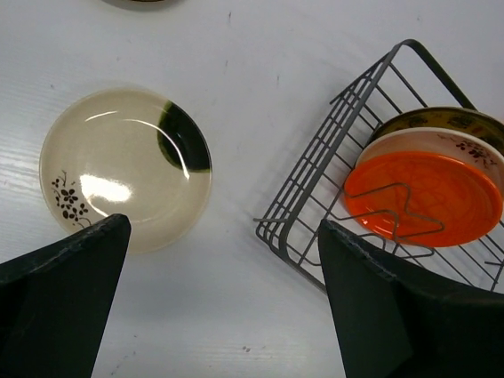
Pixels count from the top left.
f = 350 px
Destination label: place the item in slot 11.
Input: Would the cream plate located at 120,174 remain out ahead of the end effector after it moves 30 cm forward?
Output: No
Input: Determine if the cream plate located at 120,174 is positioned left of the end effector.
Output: Yes
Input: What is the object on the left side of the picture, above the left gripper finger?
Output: A cream plate with a floral design
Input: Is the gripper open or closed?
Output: The gripper is open.
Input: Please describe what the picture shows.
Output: The picture shows two dark gripper fingers above a white surface, with a cream floral plate on the left and a dark wire rack holding an orange dish and other dishes on the right.
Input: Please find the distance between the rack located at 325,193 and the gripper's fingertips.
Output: 28.6 cm
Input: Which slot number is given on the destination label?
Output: The destination label gives slot 11.
